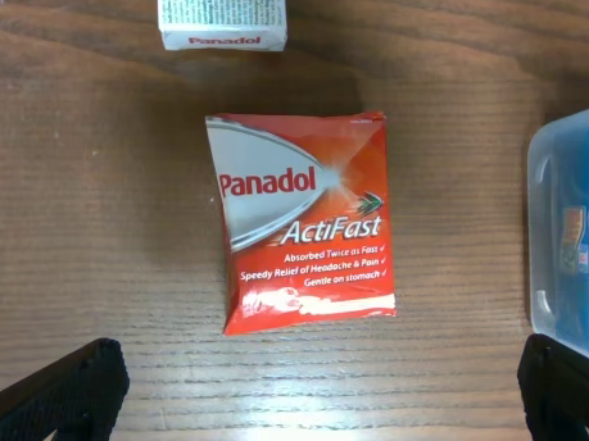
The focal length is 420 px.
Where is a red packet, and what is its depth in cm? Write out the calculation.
Position in the image: (299, 164)
Edges: (295, 117), (313, 321)
Apparent size = sqrt((313 - 295)**2 + (321 - 117)**2) = 205 px
Physical size ~ 7.8 cm
Depth = focal length * physical size / apparent size = 420 * 7.8 / 205 = 16.0 cm
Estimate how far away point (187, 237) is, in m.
0.18
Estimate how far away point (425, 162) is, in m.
0.20
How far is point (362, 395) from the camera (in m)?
0.20
